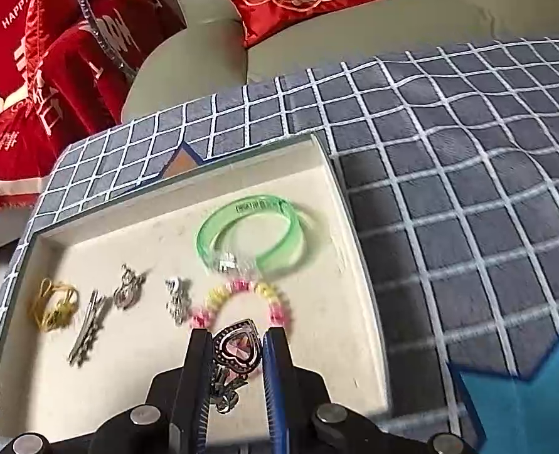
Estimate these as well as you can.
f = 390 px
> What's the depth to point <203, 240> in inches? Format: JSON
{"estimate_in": 10.9}
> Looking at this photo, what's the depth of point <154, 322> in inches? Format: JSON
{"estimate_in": 10.3}
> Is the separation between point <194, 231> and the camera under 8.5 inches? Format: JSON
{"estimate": false}
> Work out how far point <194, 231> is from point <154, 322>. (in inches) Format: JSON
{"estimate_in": 3.3}
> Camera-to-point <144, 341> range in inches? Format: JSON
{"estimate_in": 9.9}
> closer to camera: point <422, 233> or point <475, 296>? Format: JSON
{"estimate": "point <475, 296>"}
